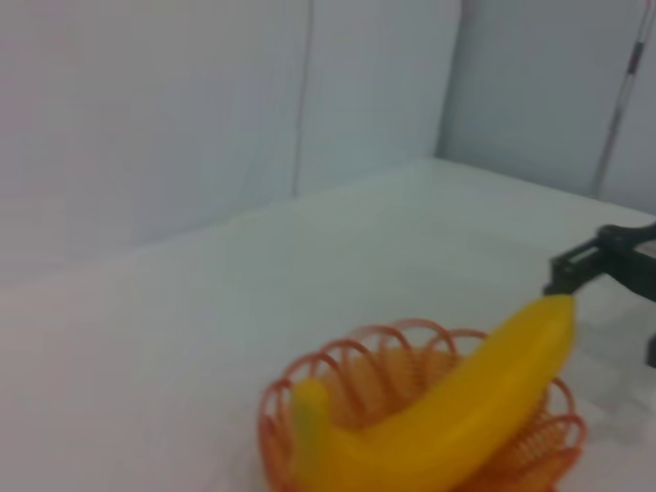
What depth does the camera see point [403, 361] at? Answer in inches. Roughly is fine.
approx. 14 in
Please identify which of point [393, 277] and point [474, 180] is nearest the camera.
point [393, 277]
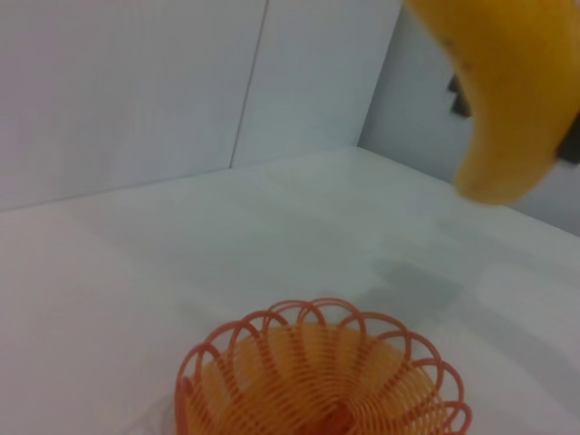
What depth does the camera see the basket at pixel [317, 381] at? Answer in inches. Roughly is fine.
approx. 13 in
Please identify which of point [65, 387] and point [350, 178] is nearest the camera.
point [65, 387]
